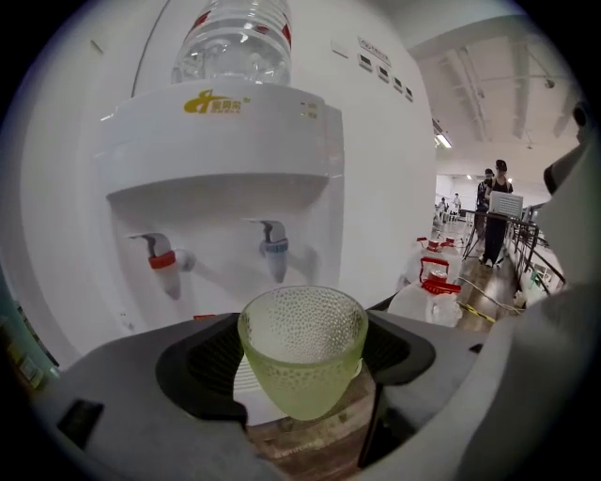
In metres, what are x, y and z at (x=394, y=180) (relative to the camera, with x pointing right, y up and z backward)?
(0.475, 0.304, -0.606)

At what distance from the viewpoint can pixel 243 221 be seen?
0.533ft

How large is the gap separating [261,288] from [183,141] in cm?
20.2

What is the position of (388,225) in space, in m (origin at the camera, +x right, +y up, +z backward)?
(0.443, 0.076, -0.648)

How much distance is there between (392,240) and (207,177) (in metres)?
0.828

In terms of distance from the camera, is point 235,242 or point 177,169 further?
point 235,242

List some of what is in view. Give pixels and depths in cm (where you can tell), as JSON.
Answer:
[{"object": "pale green dimpled glass cup", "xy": [302, 347]}, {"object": "dispenser", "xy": [217, 179], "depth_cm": 12.1}, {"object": "blue tap", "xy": [274, 256], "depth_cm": 14.0}, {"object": "red tap", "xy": [161, 266]}]

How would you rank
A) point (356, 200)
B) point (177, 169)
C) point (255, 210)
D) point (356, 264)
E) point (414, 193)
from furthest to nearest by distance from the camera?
point (414, 193) > point (356, 264) > point (356, 200) > point (255, 210) > point (177, 169)

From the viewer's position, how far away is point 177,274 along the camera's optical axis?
0.145 meters

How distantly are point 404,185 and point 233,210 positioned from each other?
0.852m

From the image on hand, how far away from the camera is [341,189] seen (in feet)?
0.561

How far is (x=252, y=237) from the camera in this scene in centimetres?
17.2

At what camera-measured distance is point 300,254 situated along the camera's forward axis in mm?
203

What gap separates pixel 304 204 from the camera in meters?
0.168

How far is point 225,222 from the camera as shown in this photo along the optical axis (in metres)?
0.155

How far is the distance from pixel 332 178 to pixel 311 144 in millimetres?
47

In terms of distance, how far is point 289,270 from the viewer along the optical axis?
207 millimetres

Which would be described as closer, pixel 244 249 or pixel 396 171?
pixel 244 249
